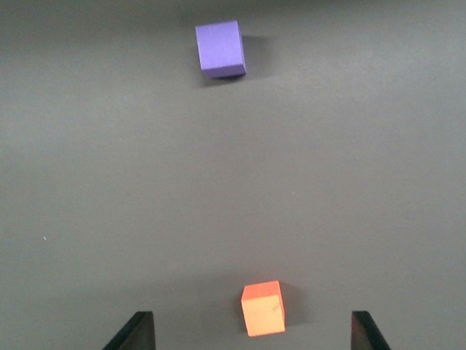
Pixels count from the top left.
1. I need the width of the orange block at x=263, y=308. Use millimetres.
66mm.
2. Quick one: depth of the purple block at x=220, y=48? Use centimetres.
48.6cm.
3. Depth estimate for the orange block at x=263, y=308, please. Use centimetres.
54.0cm.
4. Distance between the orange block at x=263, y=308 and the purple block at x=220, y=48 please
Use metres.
0.402m.
